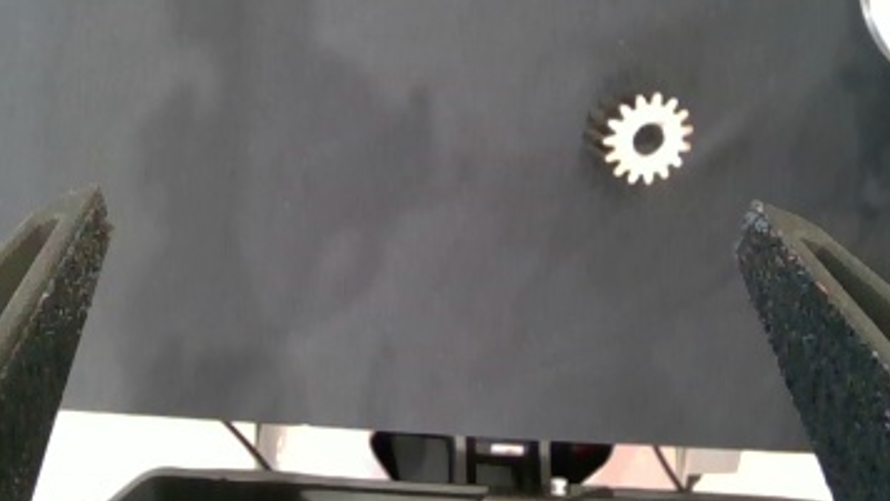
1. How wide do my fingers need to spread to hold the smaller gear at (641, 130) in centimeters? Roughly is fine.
5cm
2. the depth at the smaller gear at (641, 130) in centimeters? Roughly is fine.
37cm
